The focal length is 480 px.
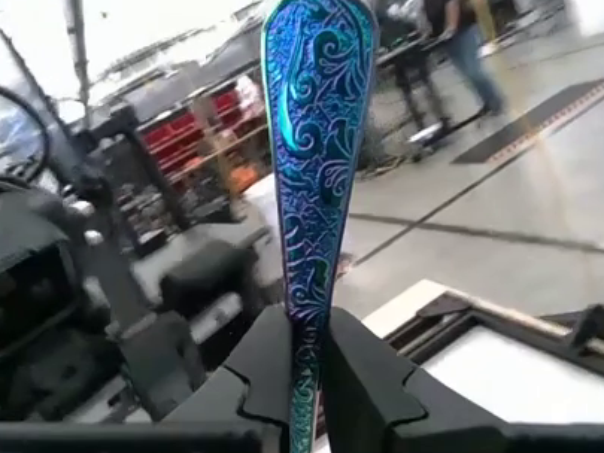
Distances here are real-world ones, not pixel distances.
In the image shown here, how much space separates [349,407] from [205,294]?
145 mm

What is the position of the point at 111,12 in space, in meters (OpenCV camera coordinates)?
(-1.876, -2.097, 4.651)

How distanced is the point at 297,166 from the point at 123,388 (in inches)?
5.95

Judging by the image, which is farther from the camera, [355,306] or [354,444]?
[355,306]

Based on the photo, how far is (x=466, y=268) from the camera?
103.14 inches

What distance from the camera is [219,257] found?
0.235 metres

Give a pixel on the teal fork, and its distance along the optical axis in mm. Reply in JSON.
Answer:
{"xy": [309, 152], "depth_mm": 86}

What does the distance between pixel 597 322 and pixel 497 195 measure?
2.858 metres

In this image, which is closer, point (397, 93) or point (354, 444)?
point (354, 444)

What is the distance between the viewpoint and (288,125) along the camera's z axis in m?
0.085

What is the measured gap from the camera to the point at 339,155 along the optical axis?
8.7 cm

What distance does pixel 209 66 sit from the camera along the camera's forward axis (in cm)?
512.3

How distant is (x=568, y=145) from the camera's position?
11.267 ft

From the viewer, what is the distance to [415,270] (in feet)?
9.369

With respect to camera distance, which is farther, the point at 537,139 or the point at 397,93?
the point at 397,93

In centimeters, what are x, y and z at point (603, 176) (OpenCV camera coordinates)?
(165.2, -27.3, 282.4)

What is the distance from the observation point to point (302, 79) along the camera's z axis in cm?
8.3

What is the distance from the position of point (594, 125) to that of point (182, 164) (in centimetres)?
363.0
